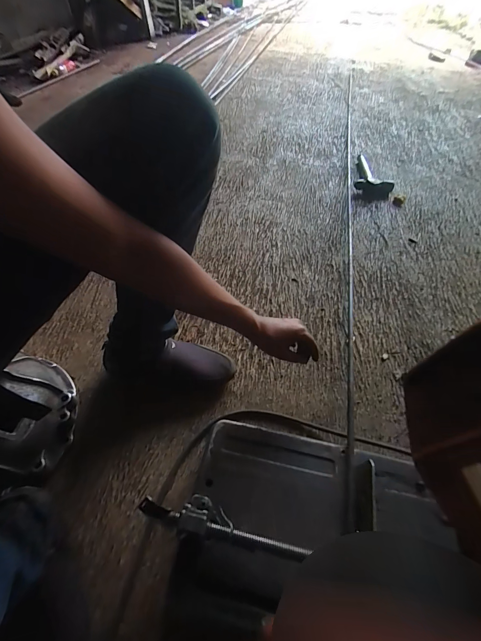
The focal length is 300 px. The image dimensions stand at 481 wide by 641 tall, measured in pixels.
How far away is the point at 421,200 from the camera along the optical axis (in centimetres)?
112.6

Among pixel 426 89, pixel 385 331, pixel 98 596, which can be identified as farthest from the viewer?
pixel 426 89

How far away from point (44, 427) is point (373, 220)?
1.086 metres

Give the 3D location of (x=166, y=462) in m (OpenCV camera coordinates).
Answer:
(-0.136, 0.260, 0.544)

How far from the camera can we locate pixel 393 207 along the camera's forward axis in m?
1.078

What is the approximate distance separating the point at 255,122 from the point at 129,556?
1.791m

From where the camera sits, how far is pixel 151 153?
35.9 cm

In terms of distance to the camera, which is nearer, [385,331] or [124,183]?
[124,183]

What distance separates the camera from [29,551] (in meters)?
0.332

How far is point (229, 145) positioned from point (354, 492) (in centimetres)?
139.9

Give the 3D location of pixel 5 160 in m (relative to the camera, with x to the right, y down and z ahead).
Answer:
(-0.153, -0.104, 0.194)

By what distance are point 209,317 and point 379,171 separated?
1.176 meters

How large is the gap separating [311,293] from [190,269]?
0.509 metres

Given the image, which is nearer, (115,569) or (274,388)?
(115,569)

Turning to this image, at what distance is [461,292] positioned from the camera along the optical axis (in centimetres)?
84.0

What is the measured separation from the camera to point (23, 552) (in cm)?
32.4

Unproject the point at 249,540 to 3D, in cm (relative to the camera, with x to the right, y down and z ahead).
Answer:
(1.1, 29.3, 39.6)

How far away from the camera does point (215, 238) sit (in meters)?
0.953

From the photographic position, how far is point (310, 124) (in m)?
1.514

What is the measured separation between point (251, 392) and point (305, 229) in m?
0.609

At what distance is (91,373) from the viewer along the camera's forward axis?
2.114 ft

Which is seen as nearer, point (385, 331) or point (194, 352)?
point (194, 352)

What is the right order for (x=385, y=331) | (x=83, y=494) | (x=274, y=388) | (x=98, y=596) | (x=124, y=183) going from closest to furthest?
(x=124, y=183) < (x=98, y=596) < (x=83, y=494) < (x=274, y=388) < (x=385, y=331)
